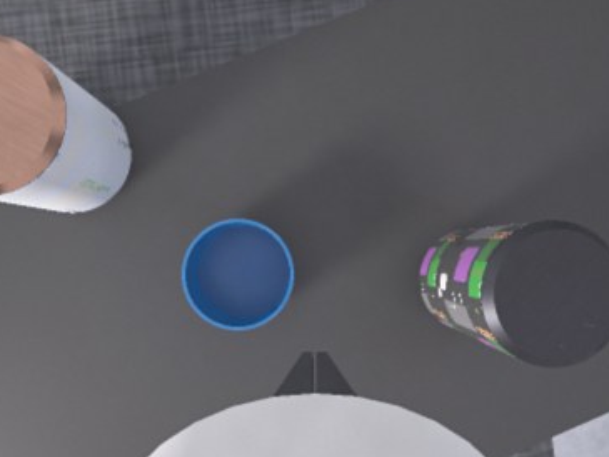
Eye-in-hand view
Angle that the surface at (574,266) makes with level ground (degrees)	0
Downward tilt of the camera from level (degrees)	87
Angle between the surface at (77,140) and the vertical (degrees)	0
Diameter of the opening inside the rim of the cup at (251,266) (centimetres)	6.0
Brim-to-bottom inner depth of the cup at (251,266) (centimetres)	4.3
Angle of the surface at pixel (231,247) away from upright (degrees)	90
